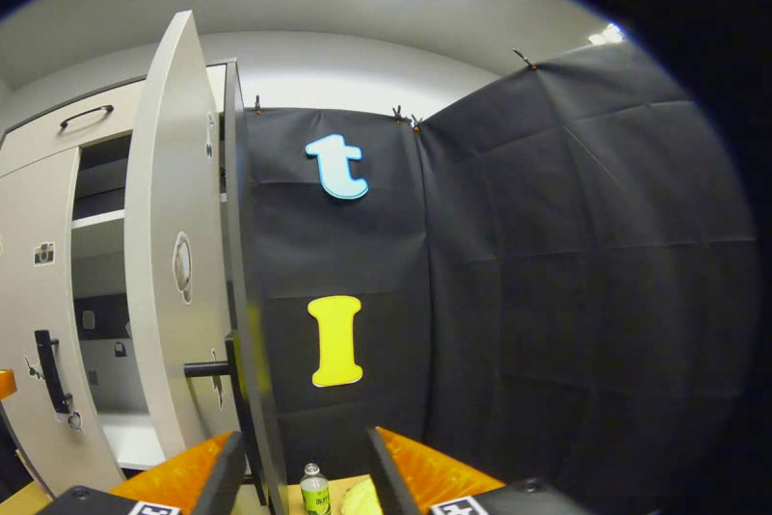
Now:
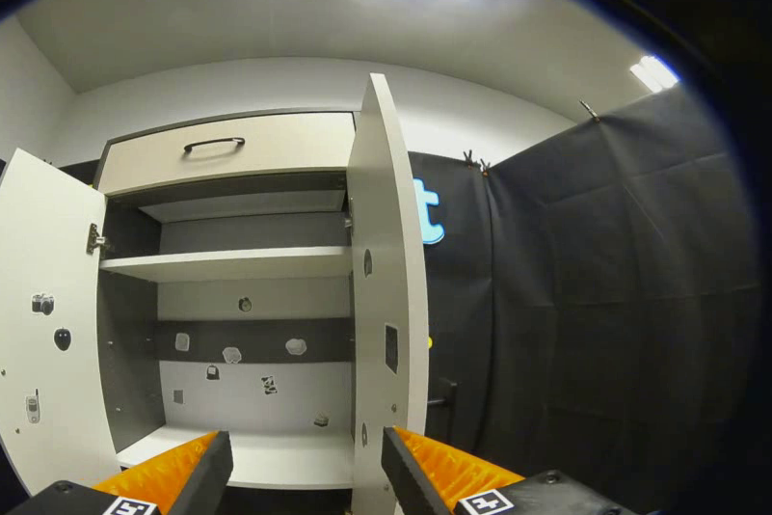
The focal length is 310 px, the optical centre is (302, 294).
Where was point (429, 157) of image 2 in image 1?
[354, 114]
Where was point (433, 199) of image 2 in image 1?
[355, 153]
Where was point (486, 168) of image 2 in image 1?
[417, 123]
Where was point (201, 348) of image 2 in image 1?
[106, 325]
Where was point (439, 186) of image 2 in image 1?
[363, 141]
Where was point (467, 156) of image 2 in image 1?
[396, 112]
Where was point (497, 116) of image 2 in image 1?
[441, 78]
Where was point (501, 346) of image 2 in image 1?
[442, 307]
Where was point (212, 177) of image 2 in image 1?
[79, 148]
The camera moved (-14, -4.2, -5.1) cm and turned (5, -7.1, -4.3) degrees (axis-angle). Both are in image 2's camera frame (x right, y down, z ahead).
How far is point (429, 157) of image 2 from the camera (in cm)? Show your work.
In image 1: (354, 114)
Lens distortion: too large to triangulate
Estimated depth ≈ 104.5 cm
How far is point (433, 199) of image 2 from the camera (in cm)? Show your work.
In image 1: (355, 153)
Lens distortion: too large to triangulate
Estimated depth ≈ 98.4 cm
